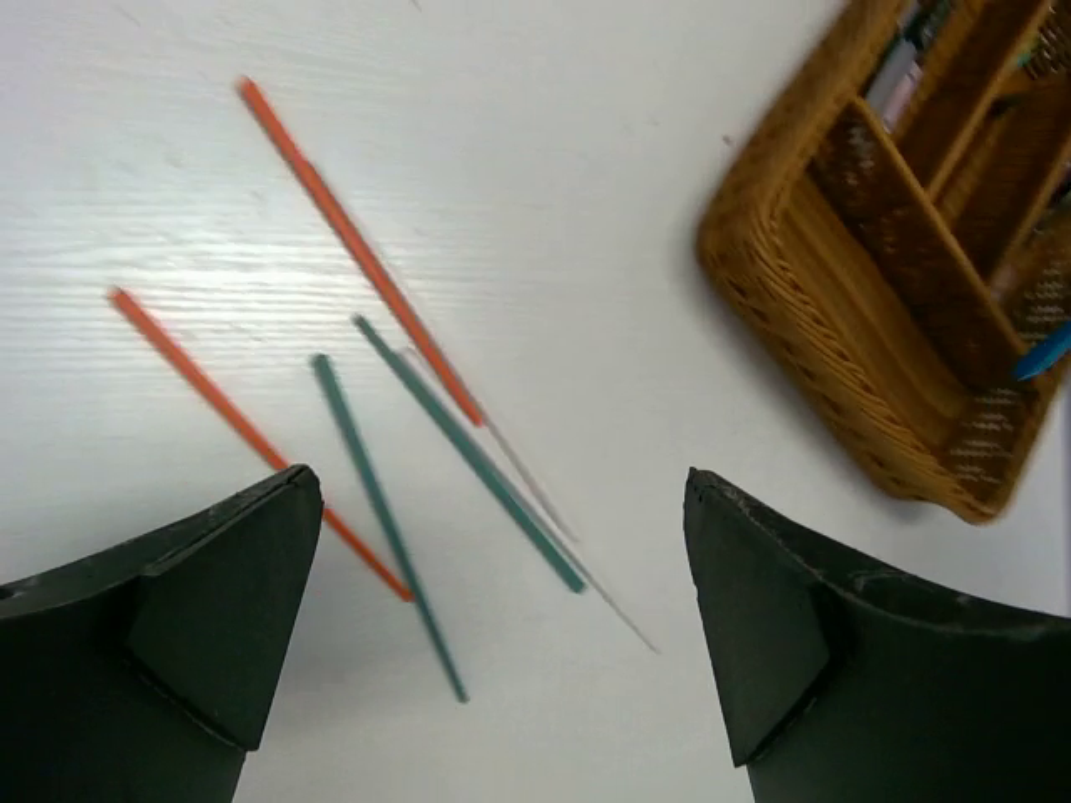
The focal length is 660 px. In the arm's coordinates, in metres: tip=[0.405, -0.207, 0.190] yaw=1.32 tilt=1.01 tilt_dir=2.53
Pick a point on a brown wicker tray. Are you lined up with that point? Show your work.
Brown wicker tray: at (882, 258)
Going straight down, the gripper lands at: (327, 452)
Offset right in the image ~ 0.365 m
Offset up in the image ~ 0.128 m
Image right, in the arm's axes = (cos(yaw), sin(yaw)) = (cos(1.32), sin(1.32)) = (0.248, 0.969)
Image up, in the arm's axes = (-sin(yaw), cos(yaw)) = (-0.969, 0.248)
Move = offset right * image right + offset up * image up = 0.365 * (0.248, 0.969) + 0.128 * (-0.969, 0.248) = (-0.034, 0.385) m
New position = tip + move = (0.405, -0.207) + (-0.034, 0.385) = (0.371, 0.178) m
Distance to move = sqrt((-0.034)**2 + 0.385**2) = 0.386 m
Lined up (within 0.02 m)? 0.386 >= 0.02, so no
